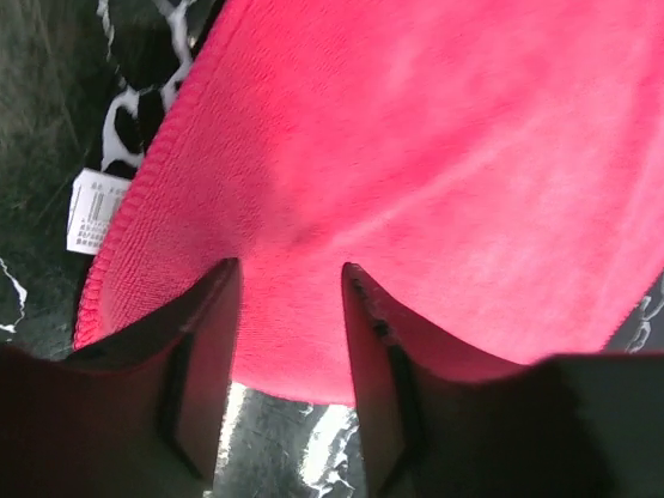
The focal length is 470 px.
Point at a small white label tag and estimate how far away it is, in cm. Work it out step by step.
Pixel: (98, 193)
Edges: (71, 206), (111, 220)
Size in pixels = sqrt((111 - 71)^2 + (220 - 206)^2) = 42 px
Real size ≈ 1.2 cm
Depth = focal length * real size / size in pixels = 470 * 1.2 / 42 = 13.4 cm
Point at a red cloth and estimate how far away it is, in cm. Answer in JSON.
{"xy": [433, 105], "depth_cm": 16.5}
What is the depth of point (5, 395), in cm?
3.7
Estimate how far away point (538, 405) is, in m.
0.037
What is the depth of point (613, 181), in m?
0.226
